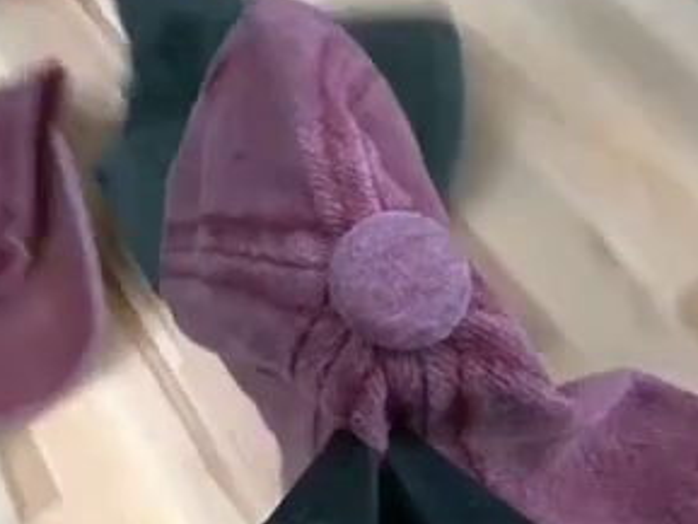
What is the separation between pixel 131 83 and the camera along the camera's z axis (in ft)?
1.55

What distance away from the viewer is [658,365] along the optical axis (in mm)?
359

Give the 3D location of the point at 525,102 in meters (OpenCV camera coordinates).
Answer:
(0.091, -0.082, 0.419)

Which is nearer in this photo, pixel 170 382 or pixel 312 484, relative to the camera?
pixel 312 484

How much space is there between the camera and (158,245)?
0.42 metres

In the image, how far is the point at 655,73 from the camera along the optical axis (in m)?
0.40

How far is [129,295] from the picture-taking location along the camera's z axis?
1.489 feet

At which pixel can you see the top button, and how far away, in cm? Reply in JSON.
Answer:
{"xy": [402, 283], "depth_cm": 11.2}

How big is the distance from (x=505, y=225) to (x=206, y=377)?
0.586ft

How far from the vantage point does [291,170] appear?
0.419ft

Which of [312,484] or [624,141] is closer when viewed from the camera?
[312,484]

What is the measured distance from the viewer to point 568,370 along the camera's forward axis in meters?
0.37

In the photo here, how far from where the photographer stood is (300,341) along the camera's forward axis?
0.384 feet

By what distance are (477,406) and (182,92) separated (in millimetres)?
357

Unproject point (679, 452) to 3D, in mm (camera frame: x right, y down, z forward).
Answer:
(61, 35, 144)

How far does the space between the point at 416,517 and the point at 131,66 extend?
445mm

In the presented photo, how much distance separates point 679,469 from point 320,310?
7.6 centimetres
